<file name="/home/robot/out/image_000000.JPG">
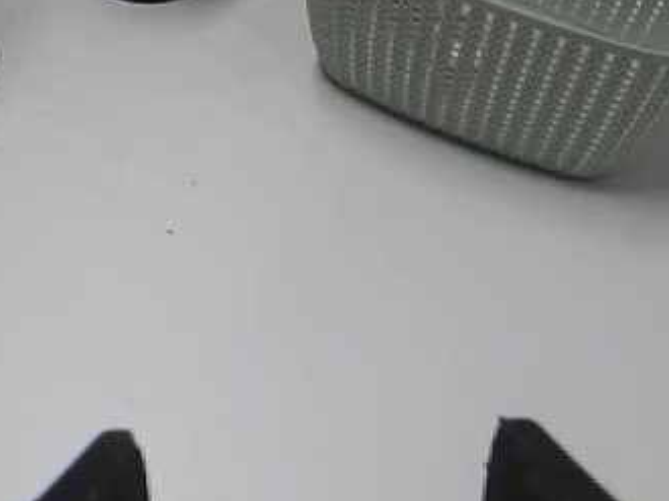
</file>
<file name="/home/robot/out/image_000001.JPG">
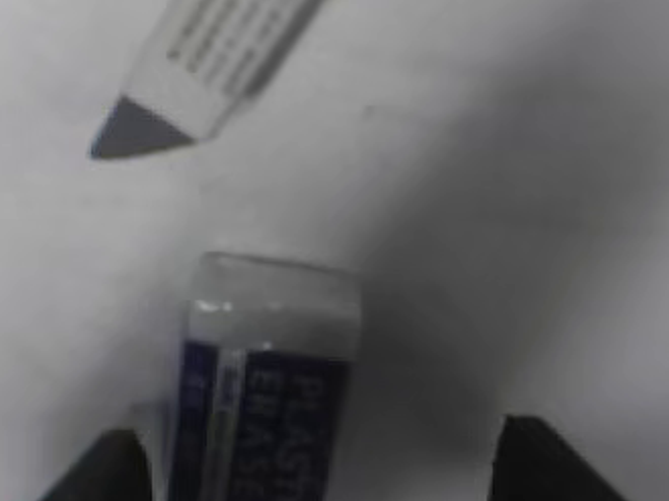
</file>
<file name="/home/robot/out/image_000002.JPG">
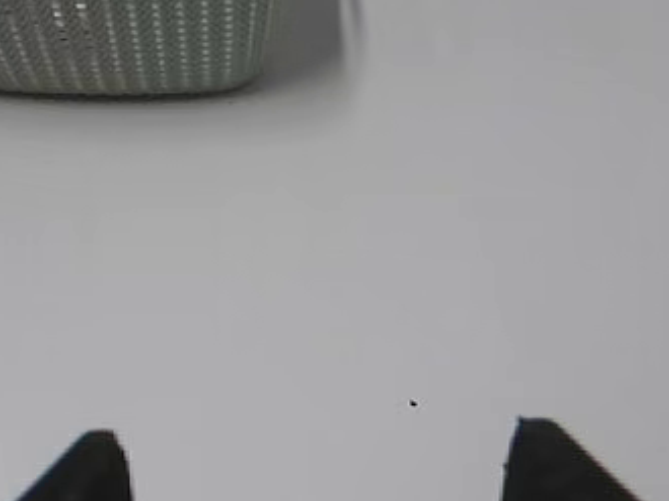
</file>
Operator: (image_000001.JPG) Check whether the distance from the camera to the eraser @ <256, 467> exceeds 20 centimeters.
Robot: No.
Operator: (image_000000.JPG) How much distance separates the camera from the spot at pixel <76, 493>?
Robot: About 9.8 centimeters.
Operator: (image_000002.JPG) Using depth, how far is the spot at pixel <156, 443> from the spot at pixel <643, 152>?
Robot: About 27.2 centimeters.
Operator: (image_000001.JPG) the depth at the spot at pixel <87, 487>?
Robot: About 9.9 centimeters.
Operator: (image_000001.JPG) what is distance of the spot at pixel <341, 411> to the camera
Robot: About 11.8 centimeters.
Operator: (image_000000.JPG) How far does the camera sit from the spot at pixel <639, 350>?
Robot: About 43.4 centimeters.
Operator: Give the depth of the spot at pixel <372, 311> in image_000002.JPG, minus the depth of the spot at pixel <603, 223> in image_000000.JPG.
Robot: -6.4 centimeters.
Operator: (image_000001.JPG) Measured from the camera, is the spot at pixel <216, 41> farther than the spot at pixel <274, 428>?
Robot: No.
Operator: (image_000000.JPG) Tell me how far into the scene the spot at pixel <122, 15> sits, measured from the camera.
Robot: About 55.1 centimeters.
